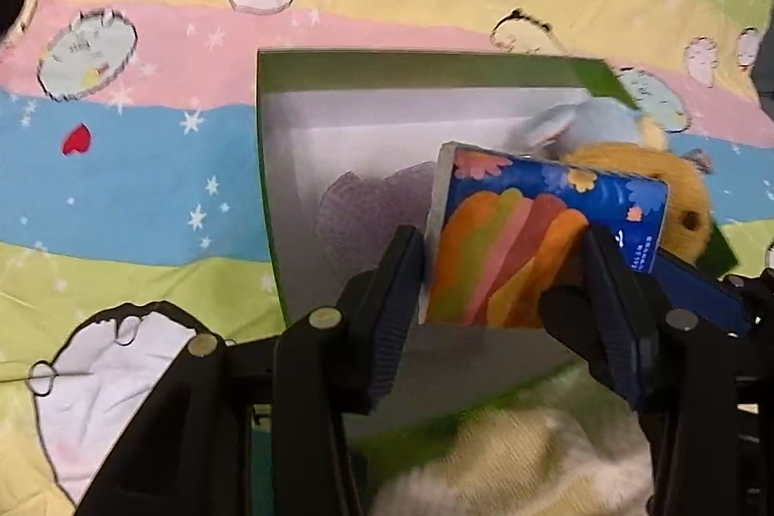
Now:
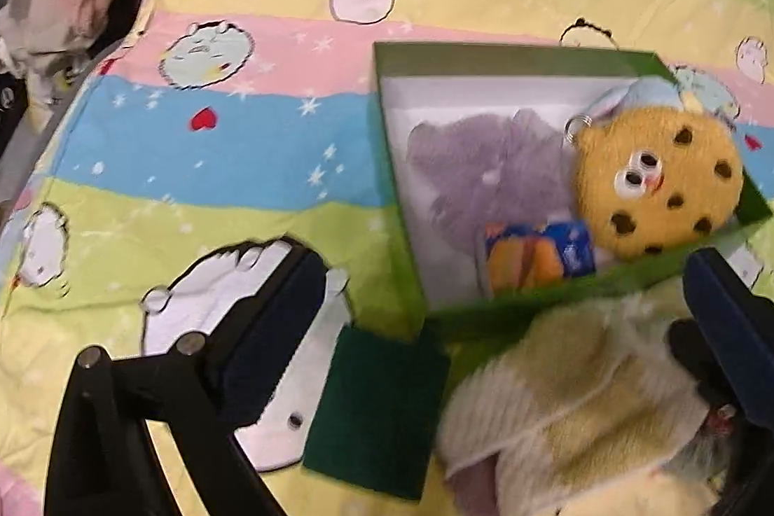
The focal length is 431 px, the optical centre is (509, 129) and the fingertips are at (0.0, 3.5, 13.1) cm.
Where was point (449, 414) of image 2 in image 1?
out of view
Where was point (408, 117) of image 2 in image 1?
[298, 141]
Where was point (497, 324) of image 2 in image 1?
[421, 424]
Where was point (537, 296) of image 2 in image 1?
[464, 394]
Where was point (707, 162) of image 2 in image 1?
[674, 213]
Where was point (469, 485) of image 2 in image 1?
out of view
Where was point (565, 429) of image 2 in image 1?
out of view
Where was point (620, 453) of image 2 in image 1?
out of view
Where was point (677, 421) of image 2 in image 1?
out of view
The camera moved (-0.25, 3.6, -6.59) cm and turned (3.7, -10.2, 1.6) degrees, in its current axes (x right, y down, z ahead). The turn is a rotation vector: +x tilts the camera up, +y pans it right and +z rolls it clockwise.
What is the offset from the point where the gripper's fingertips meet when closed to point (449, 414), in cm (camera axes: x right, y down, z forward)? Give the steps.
Match in image 1: out of view, so can't triangulate
Estimated depth: about 18.2 cm
Right of the camera: about -3.1 cm
Down from the camera: about 14.5 cm
From the fingertips = (right, down, depth) - fingertips = (-3.1, 14.5, 18.2) - (0.0, 3.5, 13.1) = (-3.1, 11.0, 5.1) cm
Is that point where the fingertips would close? no
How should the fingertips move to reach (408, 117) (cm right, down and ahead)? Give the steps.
Match in image 1: (298, 141)
Lens distortion: noticeable, but triangulation still works here
With the camera's turn undone = (298, 141) rotated by (-3.7, 10.2, -1.6) degrees = (386, 172)
Shift in y = 172 - 117 = 55 px
Pixels from centre = 172 - 129 = 43 px
Depth = (focal length * move down - pixels from centre * move ahead) / shift = (431 * 3.6 - 43 * (-6.59)) / 55 = (1551.6 - (-283.37)) / 55 = 1834.97 / 55 = 33.4 cm
Right of the camera: about -8.0 cm
Down from the camera: about -0.9 cm
From the fingertips = (right, down, depth) - fingertips = (-8.0, -0.9, 33.4) - (0.0, 3.5, 13.1) = (-8.0, -4.4, 20.3) cm
Is that point where the fingertips would close? no
